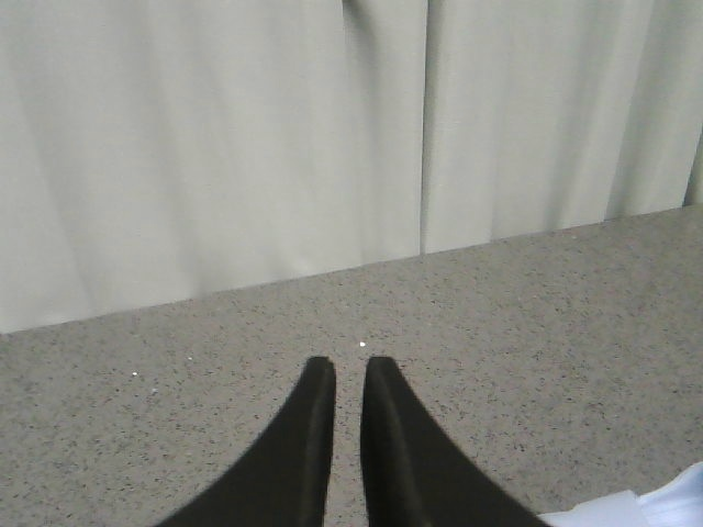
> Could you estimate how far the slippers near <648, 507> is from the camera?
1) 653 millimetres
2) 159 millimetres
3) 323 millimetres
3) 323 millimetres
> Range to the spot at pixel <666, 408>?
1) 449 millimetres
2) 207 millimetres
1) 449 millimetres
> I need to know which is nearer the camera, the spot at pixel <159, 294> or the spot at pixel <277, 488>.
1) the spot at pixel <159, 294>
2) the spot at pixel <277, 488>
2) the spot at pixel <277, 488>
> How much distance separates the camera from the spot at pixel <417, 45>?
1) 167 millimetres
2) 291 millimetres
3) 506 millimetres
3) 506 millimetres
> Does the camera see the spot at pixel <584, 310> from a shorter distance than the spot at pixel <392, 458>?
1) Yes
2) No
2) No
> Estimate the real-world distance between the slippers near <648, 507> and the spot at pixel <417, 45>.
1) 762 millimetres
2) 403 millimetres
2) 403 millimetres
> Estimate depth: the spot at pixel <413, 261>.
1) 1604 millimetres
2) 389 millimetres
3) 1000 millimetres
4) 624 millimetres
4) 624 millimetres
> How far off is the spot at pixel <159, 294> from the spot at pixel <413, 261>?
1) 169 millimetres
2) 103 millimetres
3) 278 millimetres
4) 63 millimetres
3) 278 millimetres
